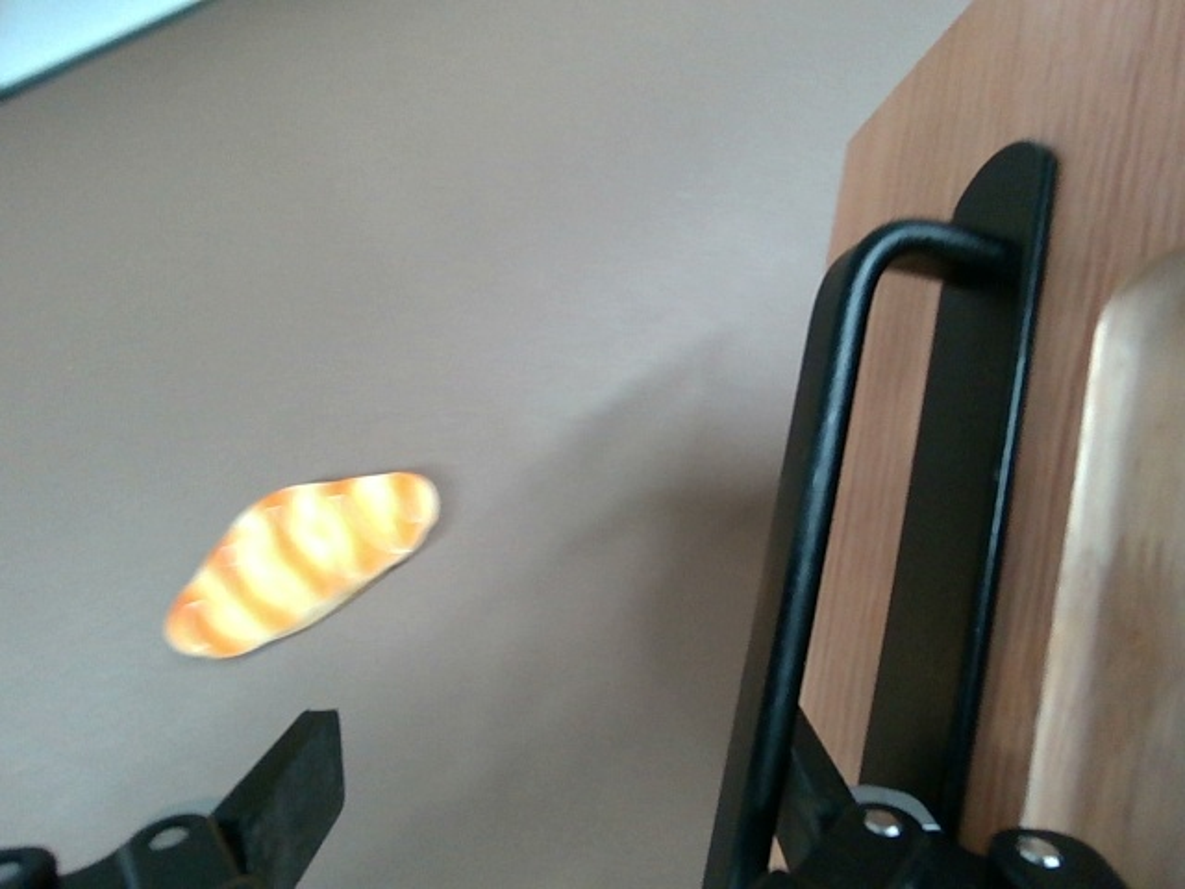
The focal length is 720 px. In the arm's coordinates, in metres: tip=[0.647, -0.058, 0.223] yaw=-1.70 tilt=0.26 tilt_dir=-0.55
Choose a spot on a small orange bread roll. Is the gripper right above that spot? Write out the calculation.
Small orange bread roll: at (310, 545)
Going straight down, the gripper lands at: (529, 586)
Offset right in the picture ≈ -0.104 m
Offset up in the picture ≈ 0.024 m
Picture right, in the arm's axes = (cos(yaw), sin(yaw)) = (cos(-1.70), sin(-1.70)) = (-0.129, -0.992)
Picture up, in the arm's axes = (-sin(yaw), cos(yaw)) = (0.992, -0.129)
Move = offset right × picture right + offset up × picture up = -0.104 × (-0.129, -0.992) + 0.024 × (0.992, -0.129) = (0.037, 0.100) m
Goal = tip + move = (0.647, -0.058) + (0.037, 0.100) = (0.684, 0.042) m
Distance to move = √(0.037² + 0.100²) = 0.107 m
Lined up (within 0.02 m)? 0.107 ≥ 0.02, so no
